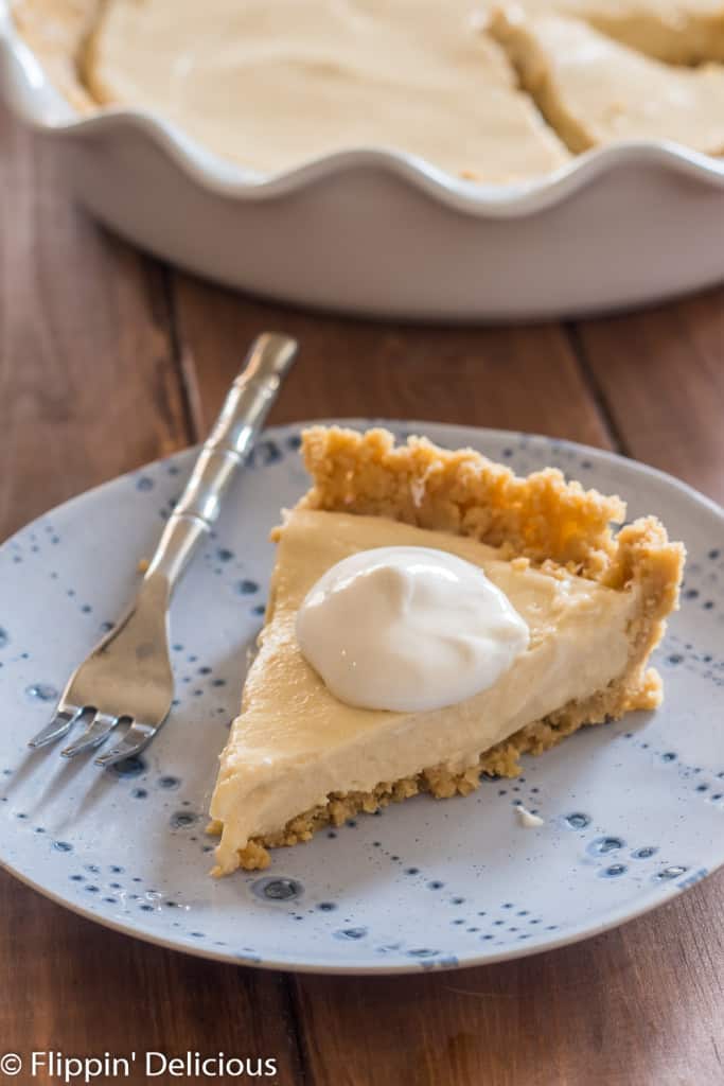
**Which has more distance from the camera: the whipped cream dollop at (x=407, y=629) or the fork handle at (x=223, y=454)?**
The fork handle.

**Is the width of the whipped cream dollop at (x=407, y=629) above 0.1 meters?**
No.

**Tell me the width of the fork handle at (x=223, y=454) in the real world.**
1.2 centimeters.

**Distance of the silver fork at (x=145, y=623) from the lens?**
53.8 centimeters.

